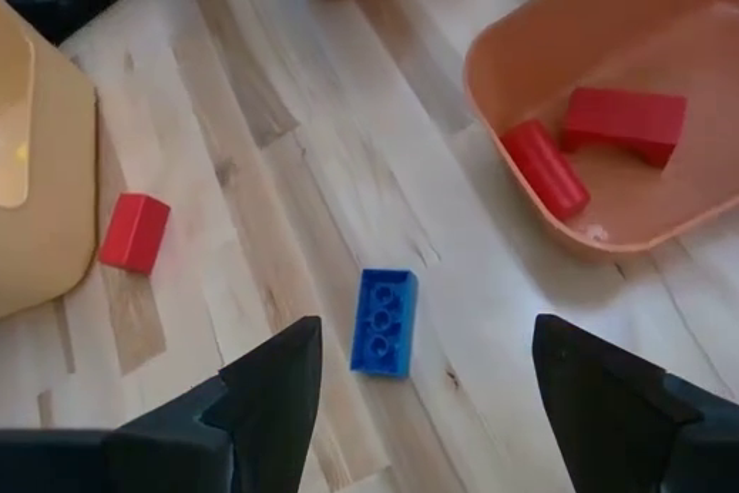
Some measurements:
Measure longest side of the blue brick. Use cm.
6.5 centimetres
In the real world, how wide is the blue brick in cm?
3.8 centimetres
Give the depth of the blue brick relative to the camera. Use cm.
29.2 centimetres
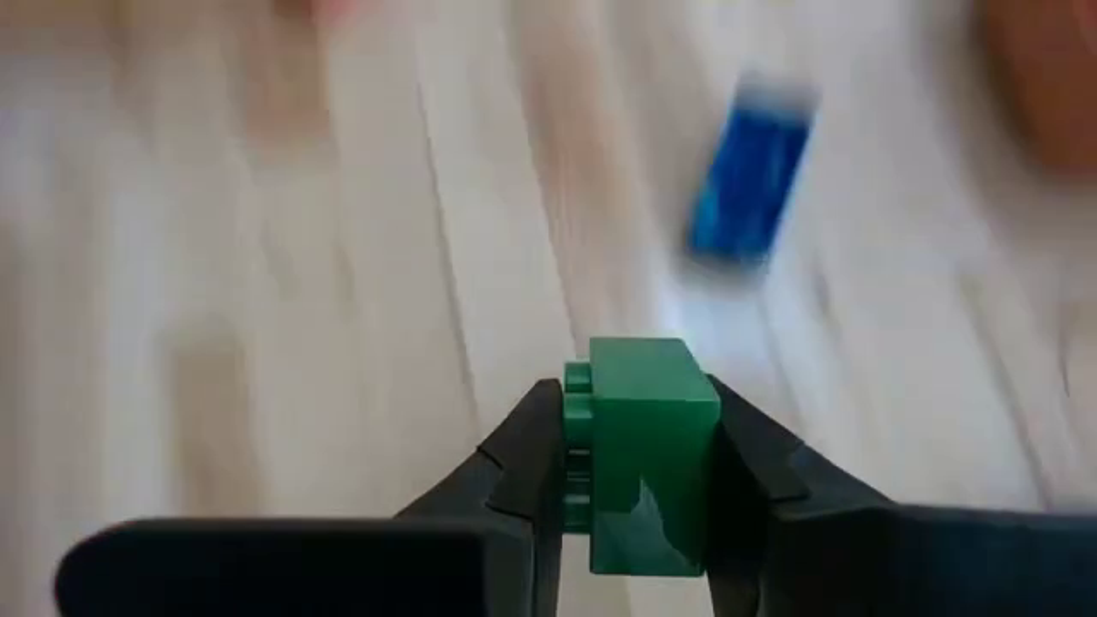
In the real world, how wide is the blue block located at [751, 163] in cm?
3.2 centimetres
Give the depth of the green block located at [648, 449] relative to the camera. Use cm.
8.1 centimetres
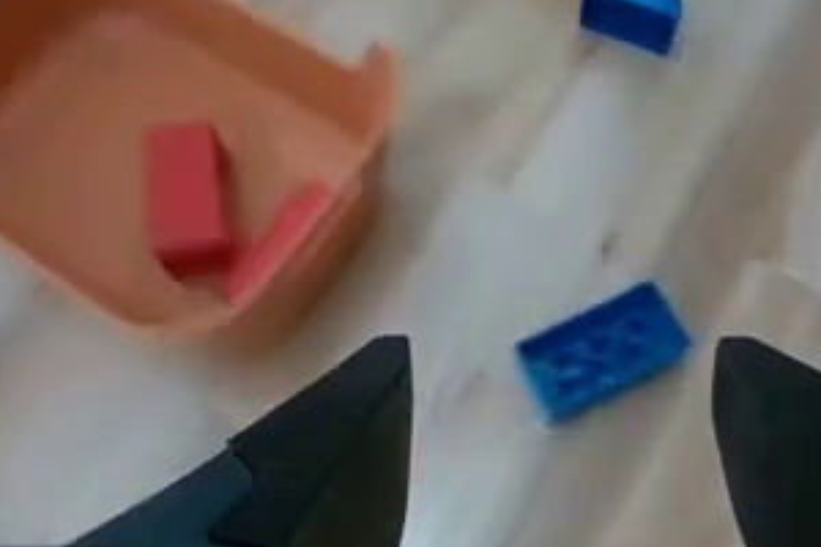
In the real world, how wide is the loose blue brick in cm?
3.6 centimetres
Give the depth of the loose blue brick relative to the camera. Use cm.
35.7 centimetres
